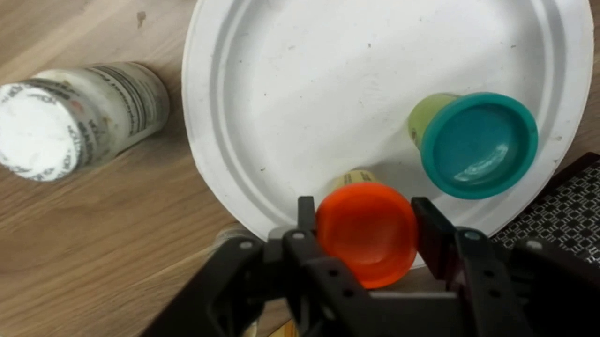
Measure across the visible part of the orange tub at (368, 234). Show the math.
Actual size ≈ 5.0 cm
Edges: (331, 192), (411, 267)
Size in pixels = √((411 - 331)² + (267 - 192)²) = 110 px
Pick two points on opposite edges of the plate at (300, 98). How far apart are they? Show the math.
Actual size ≈ 21.7 cm
Edges: (185, 119), (580, 119)
Size in pixels = 580 - 185 = 395 px
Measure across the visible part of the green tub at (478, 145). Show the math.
Actual size ≈ 5.0 cm
Edges: (472, 93), (474, 199)
Size in pixels = √((474 - 472)² + (199 - 93)²) = 106 px
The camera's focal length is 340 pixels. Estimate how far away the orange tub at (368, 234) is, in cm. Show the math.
Distance from the camera = focal length × actual size / size in pixels = 340 × 5.0 / 110 = 15.5 cm
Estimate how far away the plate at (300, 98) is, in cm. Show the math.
Distance from the camera = focal length × actual size / size in pixels = 340 × 21.7 / 395 = 18.7 cm
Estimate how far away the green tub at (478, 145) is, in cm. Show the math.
Distance from the camera = focal length × actual size / size in pixels = 340 × 5.0 / 106 = 16.0 cm
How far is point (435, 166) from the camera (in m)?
0.16
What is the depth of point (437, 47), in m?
0.19
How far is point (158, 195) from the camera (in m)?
0.23
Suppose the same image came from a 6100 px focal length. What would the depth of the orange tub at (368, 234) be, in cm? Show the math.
Distance from the camera = focal length × actual size / size in pixels = 6100 × 5.0 / 110 = 277.3 cm
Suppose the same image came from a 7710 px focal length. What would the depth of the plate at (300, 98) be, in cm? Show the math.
Distance from the camera = focal length × actual size / size in pixels = 7710 × 21.7 / 395 = 423.6 cm
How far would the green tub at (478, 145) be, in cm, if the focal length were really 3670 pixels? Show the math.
Distance from the camera = focal length × actual size / size in pixels = 3670 × 5.0 / 106 = 173.1 cm
